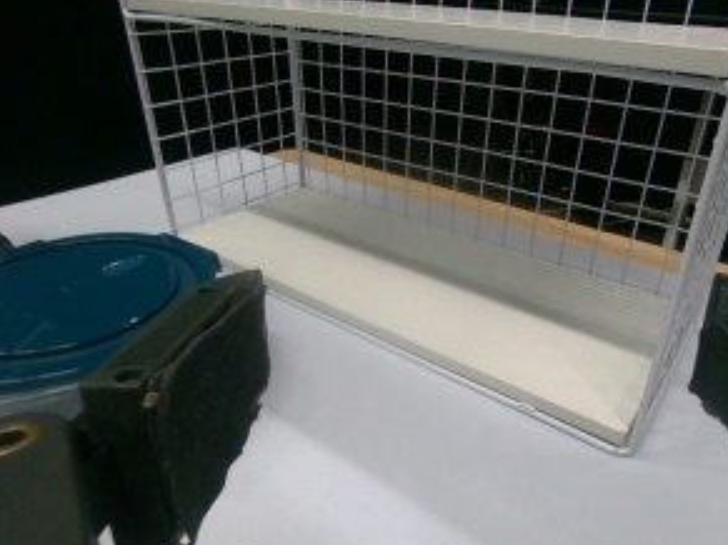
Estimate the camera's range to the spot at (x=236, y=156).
73.3 cm

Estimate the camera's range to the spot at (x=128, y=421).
6.6 cm

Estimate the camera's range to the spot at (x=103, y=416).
6.6 cm

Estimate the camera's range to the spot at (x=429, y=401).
31.6 cm

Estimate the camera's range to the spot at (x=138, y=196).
61.0 cm

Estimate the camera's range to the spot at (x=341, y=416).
30.9 cm

